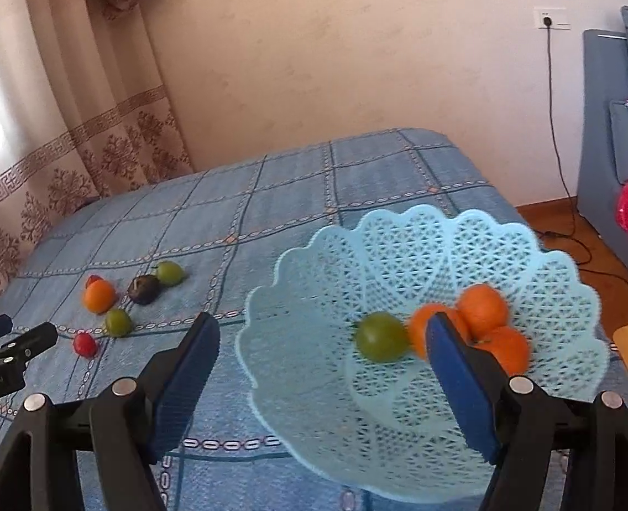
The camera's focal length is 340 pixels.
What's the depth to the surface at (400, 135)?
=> About 54.3 cm from the camera.
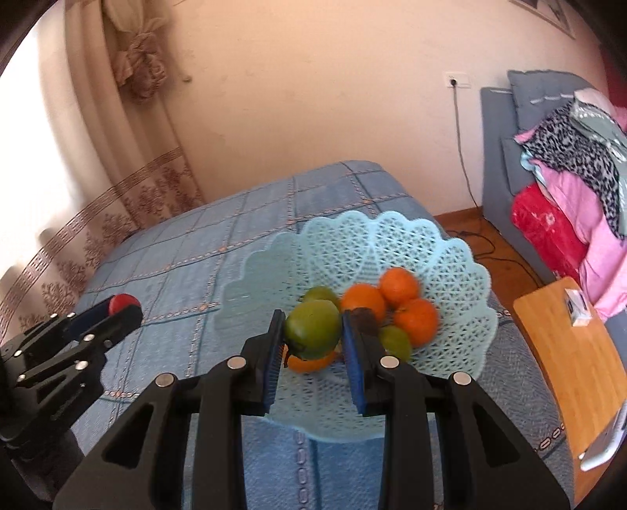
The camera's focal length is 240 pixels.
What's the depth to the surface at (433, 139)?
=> About 108.1 cm from the camera.
